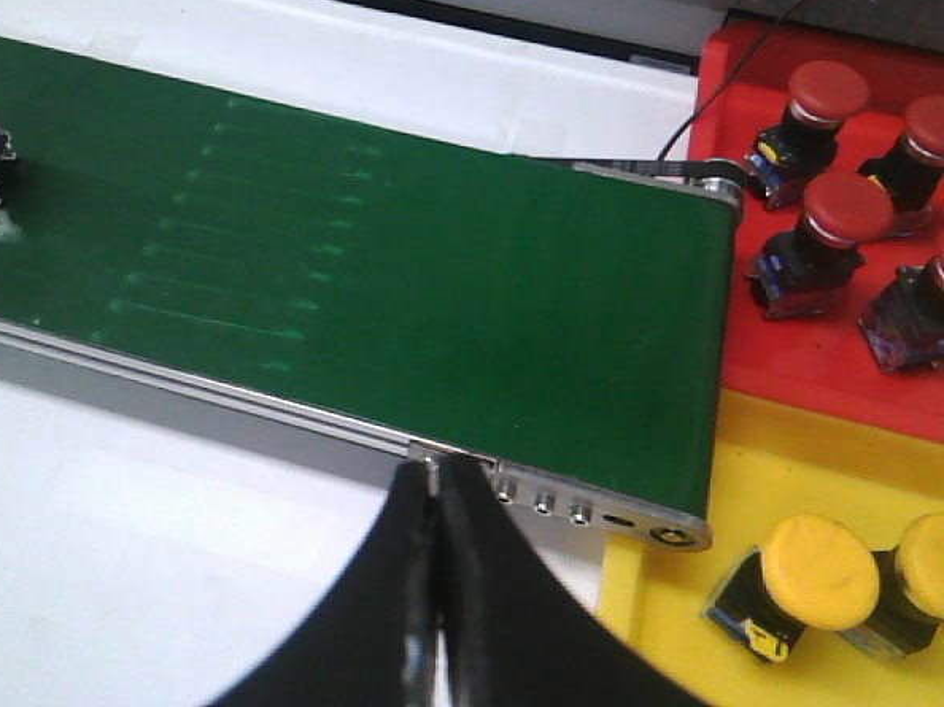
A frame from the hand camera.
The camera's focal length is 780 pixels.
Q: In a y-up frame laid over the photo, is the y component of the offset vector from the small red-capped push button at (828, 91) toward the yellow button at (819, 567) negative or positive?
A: negative
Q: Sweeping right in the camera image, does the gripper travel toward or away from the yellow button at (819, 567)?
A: toward
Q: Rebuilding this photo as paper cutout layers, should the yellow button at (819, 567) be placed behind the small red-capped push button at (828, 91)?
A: no
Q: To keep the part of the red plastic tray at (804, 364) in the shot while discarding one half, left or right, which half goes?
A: left
